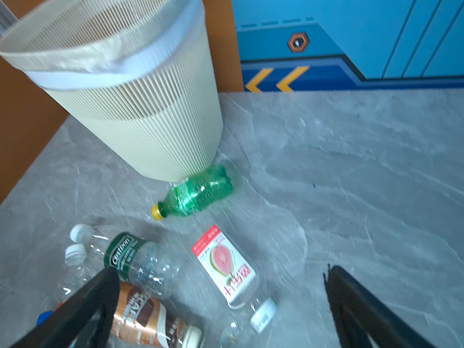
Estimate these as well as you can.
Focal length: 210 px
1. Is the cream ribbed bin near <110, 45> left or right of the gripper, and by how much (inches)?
4.1 left
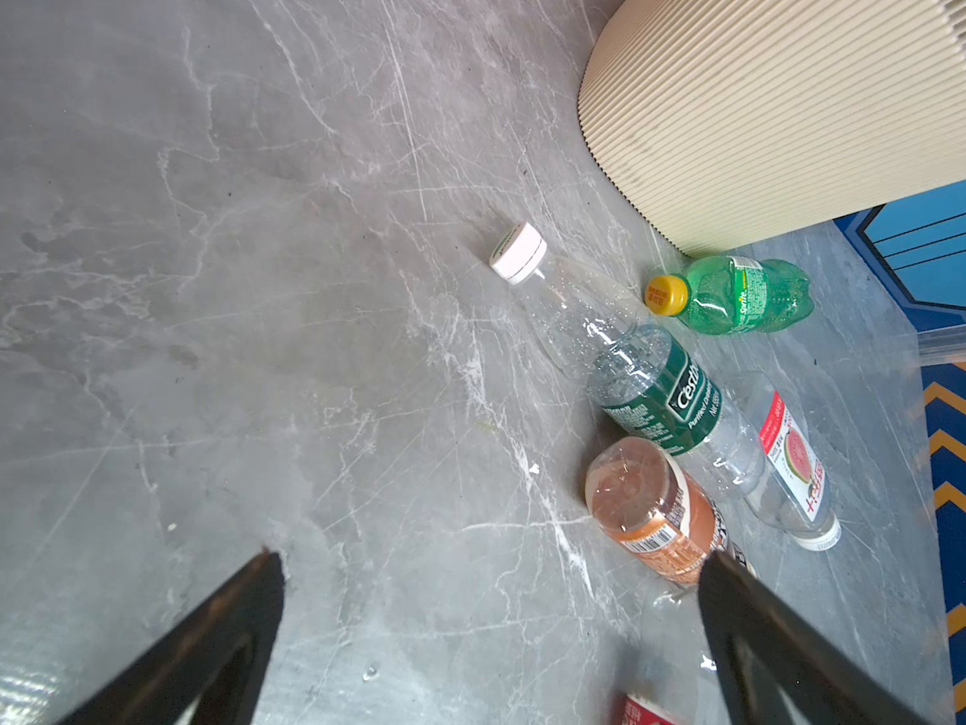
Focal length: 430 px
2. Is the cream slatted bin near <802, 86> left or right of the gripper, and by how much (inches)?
7.1 right
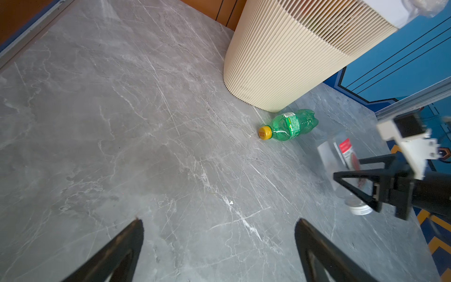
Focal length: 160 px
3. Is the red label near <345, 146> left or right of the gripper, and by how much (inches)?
10.0 right
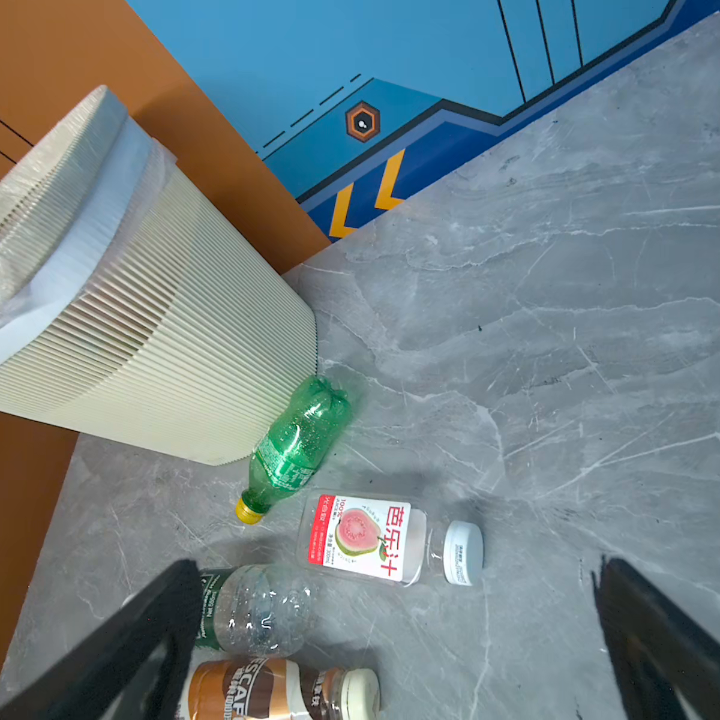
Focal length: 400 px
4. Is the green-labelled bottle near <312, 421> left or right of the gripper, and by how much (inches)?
3.1 left
